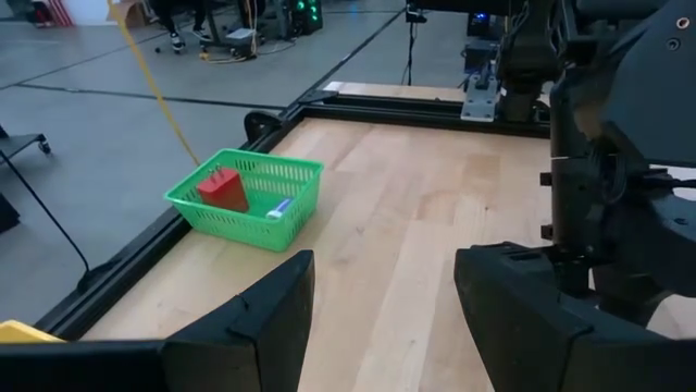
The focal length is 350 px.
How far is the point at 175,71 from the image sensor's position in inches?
151.60

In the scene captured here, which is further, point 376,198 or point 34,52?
point 34,52

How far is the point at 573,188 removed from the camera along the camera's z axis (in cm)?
22.7

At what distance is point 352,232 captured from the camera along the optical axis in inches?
16.05

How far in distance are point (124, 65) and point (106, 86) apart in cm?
68.4

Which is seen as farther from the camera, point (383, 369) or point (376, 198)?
point (376, 198)

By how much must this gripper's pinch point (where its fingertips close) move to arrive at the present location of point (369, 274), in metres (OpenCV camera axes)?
(0.008, 0.057, 0.247)

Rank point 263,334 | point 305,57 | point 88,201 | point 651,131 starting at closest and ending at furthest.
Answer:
point 263,334
point 651,131
point 88,201
point 305,57

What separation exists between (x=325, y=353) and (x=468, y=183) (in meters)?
0.28

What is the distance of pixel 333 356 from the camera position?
292 millimetres

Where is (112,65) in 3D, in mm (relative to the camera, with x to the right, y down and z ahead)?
(-2856, -1602, 4180)

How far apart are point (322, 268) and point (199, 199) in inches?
6.94

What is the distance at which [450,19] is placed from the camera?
4.51 metres

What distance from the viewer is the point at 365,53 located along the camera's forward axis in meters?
3.75

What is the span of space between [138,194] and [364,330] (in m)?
2.11

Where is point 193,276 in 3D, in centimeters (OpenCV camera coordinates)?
(-16.8, 8.1, 37.3)

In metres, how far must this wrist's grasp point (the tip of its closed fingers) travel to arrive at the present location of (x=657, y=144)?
0.14

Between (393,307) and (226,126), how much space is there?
2.58 m

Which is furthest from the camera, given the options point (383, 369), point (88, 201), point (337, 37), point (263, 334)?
point (337, 37)

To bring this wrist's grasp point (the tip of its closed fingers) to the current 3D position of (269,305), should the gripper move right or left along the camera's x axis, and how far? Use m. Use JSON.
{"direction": "left", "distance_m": 0.026}

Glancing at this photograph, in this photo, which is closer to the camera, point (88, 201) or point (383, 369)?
point (383, 369)

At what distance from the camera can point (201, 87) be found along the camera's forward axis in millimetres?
3352

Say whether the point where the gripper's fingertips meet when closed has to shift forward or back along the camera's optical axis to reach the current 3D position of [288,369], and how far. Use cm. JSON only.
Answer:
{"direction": "back", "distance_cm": 3.1}

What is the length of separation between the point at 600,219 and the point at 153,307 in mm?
384

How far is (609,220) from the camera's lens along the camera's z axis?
0.22 m

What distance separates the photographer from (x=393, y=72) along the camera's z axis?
10.561 ft

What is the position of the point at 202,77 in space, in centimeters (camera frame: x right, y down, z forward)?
(-151.3, -124.3, 358.2)
